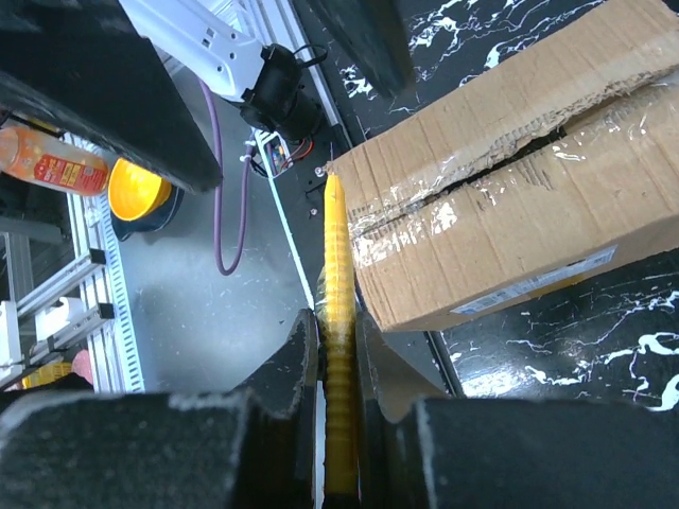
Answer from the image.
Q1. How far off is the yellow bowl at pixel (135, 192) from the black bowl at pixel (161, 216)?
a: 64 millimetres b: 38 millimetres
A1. a

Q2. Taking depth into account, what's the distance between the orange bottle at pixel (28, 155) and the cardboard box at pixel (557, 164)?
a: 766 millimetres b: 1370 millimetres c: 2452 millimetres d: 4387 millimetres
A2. a

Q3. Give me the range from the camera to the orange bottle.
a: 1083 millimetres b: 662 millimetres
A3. b

